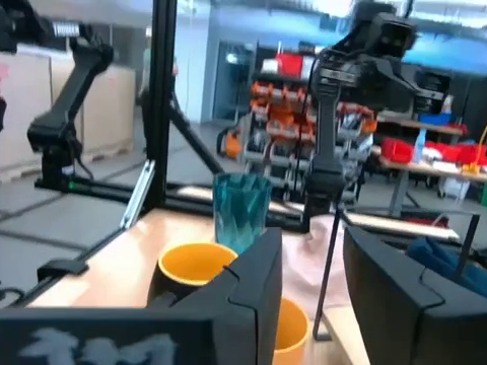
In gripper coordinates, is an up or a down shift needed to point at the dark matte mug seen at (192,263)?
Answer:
Down.
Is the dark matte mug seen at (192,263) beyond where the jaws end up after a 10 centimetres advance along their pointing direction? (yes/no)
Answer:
Yes.
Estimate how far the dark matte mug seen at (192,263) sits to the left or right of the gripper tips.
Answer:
11.3 centimetres to the left.
